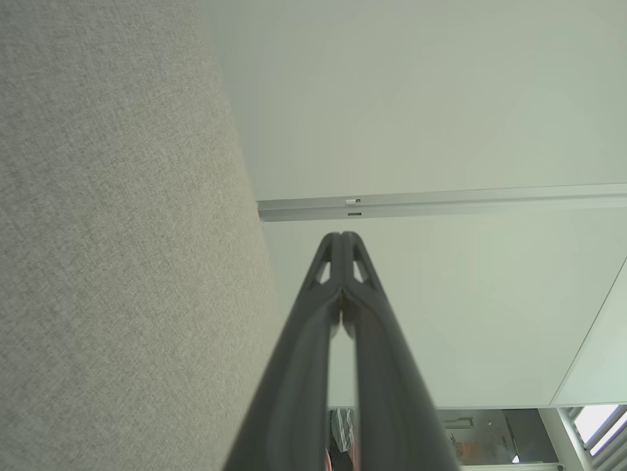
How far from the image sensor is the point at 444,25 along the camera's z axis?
491mm

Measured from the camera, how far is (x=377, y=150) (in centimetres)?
63.9

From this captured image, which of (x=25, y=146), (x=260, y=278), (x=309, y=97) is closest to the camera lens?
(x=25, y=146)

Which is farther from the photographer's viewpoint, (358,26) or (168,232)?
(358,26)

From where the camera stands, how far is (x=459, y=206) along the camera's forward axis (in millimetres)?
687

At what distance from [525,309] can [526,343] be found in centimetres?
14.5

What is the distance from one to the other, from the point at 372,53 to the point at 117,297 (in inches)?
21.37

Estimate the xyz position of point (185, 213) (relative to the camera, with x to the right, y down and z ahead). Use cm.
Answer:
(-9.6, -1.7, 24.6)

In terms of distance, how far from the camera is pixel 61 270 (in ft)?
0.481

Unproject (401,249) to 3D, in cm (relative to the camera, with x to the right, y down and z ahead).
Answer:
(21.9, 3.5, 77.7)

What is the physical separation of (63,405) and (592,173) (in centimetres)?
83.3

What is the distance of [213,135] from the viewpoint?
0.302m

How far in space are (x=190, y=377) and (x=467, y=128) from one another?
598mm

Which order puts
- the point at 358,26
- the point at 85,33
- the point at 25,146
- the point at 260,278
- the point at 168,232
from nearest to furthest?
1. the point at 25,146
2. the point at 85,33
3. the point at 168,232
4. the point at 260,278
5. the point at 358,26

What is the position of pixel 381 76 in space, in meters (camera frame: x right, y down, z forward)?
(0.122, -0.284, 0.557)

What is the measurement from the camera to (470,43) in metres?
0.500

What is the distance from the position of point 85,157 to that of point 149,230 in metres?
0.059

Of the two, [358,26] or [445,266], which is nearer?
[358,26]

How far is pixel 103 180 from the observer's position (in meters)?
0.170

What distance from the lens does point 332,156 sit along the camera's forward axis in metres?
0.668

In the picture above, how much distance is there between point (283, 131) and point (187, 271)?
480 mm

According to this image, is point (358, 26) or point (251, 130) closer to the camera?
point (358, 26)

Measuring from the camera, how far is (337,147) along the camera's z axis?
0.652 m
